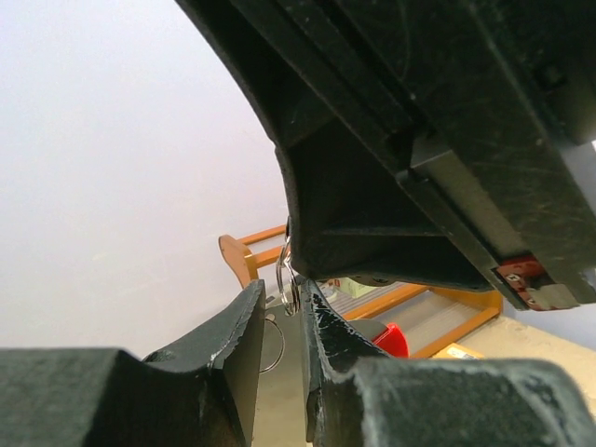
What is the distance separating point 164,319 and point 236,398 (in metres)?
0.573

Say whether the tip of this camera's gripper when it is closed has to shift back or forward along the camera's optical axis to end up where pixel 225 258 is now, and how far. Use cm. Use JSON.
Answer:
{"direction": "forward", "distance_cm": 36.1}

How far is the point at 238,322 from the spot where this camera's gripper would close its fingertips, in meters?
0.051

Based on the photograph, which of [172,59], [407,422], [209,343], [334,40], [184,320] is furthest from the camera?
[184,320]

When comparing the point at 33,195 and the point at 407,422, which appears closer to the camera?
the point at 407,422

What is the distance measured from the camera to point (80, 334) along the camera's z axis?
0.537 m

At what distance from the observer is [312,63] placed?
56mm

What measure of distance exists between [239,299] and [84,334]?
21.22 inches

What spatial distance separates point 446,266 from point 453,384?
7.4 cm

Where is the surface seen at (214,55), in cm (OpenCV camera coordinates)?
(-13.9, -27.1, 56.9)

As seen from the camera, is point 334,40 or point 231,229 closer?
point 334,40

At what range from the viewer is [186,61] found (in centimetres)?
55.1

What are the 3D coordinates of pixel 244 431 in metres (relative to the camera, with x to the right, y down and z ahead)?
(-0.015, 0.052, 0.091)

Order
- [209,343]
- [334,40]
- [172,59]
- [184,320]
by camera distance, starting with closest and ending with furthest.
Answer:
[334,40]
[209,343]
[172,59]
[184,320]

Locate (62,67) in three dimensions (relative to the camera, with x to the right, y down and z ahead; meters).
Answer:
(-0.321, -0.213, 0.479)

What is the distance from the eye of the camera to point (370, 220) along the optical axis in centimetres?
10.2

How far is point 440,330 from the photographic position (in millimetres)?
716

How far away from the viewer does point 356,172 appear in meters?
0.092

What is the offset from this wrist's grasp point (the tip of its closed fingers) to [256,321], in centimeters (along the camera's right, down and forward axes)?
(-0.6, 0.4, -3.9)

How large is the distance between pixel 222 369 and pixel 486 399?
0.045 m

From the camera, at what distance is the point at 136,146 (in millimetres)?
538

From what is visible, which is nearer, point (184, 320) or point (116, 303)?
point (116, 303)

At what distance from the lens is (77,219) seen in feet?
1.691

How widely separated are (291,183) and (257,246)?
1.391 feet

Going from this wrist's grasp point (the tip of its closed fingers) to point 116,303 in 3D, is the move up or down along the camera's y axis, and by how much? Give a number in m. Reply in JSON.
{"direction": "down", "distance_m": 0.093}

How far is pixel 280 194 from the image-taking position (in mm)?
664

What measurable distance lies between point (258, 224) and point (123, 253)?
8.81 inches
